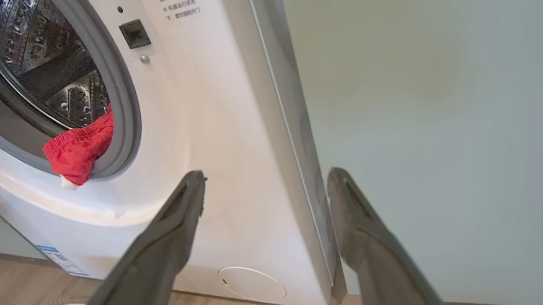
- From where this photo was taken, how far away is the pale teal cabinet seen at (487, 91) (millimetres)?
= 214
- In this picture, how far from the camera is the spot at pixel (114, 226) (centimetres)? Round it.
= 47
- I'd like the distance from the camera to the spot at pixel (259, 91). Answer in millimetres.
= 249
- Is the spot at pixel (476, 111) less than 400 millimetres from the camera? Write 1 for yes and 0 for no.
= 1
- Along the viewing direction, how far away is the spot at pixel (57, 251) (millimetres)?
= 612
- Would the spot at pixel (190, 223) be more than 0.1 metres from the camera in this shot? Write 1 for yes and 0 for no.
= 0
